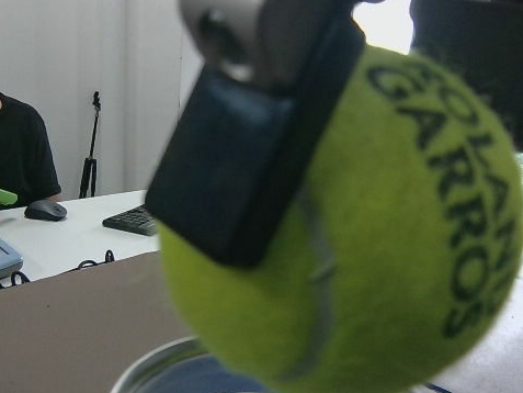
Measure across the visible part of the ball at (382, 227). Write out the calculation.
True size: about 7.1 cm
Edges: (225, 364), (501, 125)
Size in the image = sqrt((501 - 225)^2 + (364 - 125)^2) = 365 px
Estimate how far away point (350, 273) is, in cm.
8.9
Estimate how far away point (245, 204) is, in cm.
8.4
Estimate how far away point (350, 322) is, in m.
0.093
